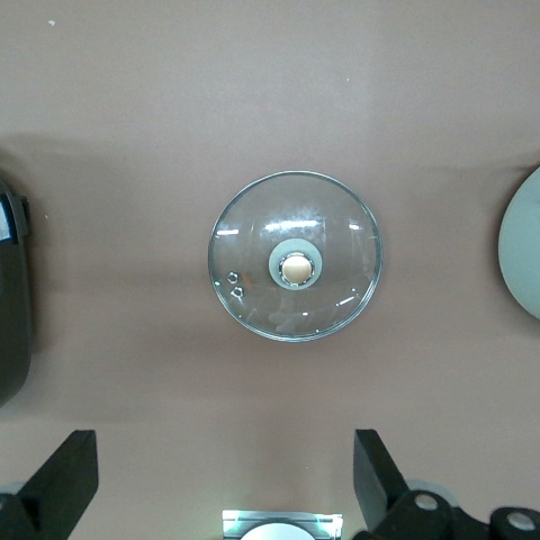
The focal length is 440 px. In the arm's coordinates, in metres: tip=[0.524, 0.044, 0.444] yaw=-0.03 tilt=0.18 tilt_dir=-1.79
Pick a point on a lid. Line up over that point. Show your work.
Lid: at (294, 248)
Going straight down, the gripper lands at: (257, 235)
Offset right in the picture: about 0.047 m
Offset up in the picture: about -0.011 m
Picture right, in the arm's axes = (cos(yaw), sin(yaw)) = (cos(-0.03), sin(-0.03)) = (1.000, -0.030)
Picture up, in the arm's axes = (-sin(yaw), cos(yaw)) = (0.030, 1.000)
Move = offset right * picture right + offset up * picture up = 0.047 * (1.000, -0.030) + (-0.011) * (0.030, 1.000) = (0.047, -0.012) m
Goal = tip + move = (0.524, 0.044) + (0.047, -0.012) = (0.571, 0.032) m
Distance to move = sqrt(0.047^2 + (-0.012)^2) = 0.049 m
Lined up before moving (within 0.02 m)? 0.049 >= 0.02, so no
